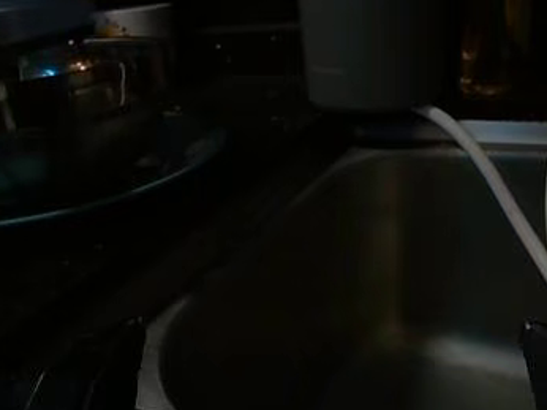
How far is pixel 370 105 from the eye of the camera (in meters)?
0.498

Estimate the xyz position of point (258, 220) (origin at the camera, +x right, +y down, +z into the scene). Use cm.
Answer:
(-0.9, 1.0, 38.7)

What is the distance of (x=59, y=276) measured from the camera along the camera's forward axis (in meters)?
0.270

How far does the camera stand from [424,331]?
539 mm

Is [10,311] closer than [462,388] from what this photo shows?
Yes

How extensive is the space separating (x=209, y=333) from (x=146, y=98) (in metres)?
0.128

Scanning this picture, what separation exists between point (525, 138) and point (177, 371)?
1.110 feet

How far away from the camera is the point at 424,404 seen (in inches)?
19.82

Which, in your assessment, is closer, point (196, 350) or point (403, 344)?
point (196, 350)

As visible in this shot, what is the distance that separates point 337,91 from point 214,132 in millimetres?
138

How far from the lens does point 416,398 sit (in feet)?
1.665

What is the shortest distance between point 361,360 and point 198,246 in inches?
9.35

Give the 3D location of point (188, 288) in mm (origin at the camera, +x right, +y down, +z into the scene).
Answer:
(-42, 41, 314)

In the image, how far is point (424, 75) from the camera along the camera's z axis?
496mm

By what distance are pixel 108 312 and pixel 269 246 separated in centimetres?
14.1

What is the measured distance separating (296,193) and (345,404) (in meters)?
0.171

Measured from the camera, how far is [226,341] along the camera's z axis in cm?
33.6

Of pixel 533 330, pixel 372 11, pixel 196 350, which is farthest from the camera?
pixel 372 11

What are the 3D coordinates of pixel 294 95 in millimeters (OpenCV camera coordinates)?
(19, -98, 581)

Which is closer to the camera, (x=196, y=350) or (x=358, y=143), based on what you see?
(x=196, y=350)

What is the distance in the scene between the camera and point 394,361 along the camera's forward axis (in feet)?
1.735

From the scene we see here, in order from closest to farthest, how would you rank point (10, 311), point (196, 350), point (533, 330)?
1. point (533, 330)
2. point (10, 311)
3. point (196, 350)

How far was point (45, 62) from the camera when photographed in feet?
1.269
